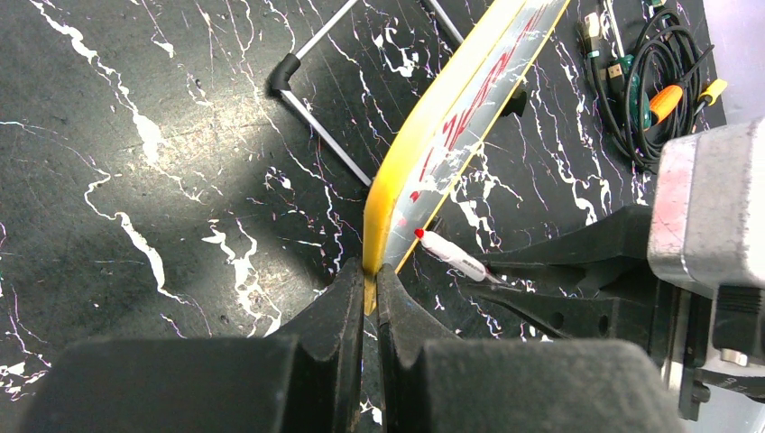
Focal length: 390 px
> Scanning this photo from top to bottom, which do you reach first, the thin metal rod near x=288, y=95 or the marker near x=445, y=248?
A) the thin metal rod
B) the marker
A
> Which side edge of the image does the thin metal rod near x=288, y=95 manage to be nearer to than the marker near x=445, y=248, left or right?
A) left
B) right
A
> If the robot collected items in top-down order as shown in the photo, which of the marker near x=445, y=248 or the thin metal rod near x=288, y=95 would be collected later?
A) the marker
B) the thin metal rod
A
